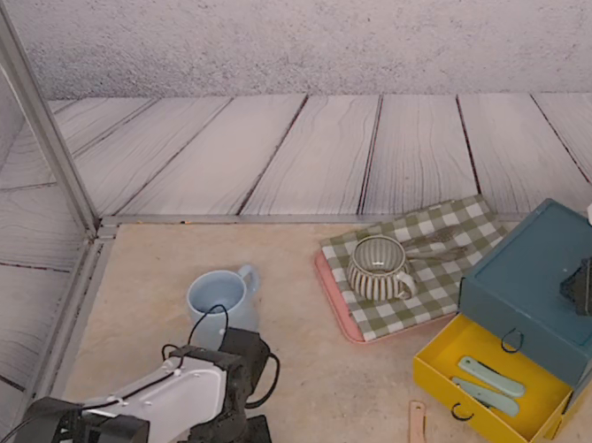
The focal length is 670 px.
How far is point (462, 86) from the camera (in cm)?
107.1
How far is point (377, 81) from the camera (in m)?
1.063
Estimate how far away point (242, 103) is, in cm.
109.0
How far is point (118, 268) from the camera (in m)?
1.181
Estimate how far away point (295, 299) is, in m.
1.119
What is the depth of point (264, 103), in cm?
109.5
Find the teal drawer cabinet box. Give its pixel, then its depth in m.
(537, 318), 0.812 m
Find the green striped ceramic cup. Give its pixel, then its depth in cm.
(377, 272), 106.0 cm
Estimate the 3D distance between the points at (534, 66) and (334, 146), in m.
0.352
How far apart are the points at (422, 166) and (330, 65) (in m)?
0.255
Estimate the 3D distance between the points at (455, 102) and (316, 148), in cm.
24.9
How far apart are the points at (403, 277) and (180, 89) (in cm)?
46.8
